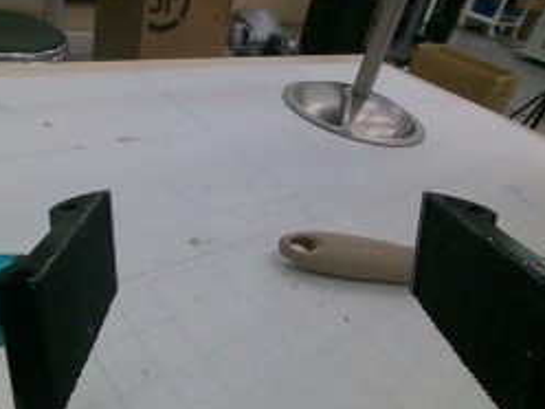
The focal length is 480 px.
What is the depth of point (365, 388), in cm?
20.5
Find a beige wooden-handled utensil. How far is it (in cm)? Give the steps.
Location: (337, 253)
Opposite edges: (342, 275), (349, 235)
Apparent size = √((349 − 342)² + (275 − 235)²) = 41 px
Real size ≈ 2.2 cm
Depth = focal length × real size / apparent size = 480 × 2.2 / 41 = 25.8 cm
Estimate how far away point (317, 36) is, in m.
2.44
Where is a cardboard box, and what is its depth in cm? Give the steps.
Location: (464, 75)
Opposite edges: (413, 56), (513, 95)
Apparent size = √((513 − 413)² + (95 − 56)²) = 107 px
Real size ≈ 45.2 cm
Depth = focal length × real size / apparent size = 480 × 45.2 / 107 = 202.8 cm
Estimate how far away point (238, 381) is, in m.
0.20
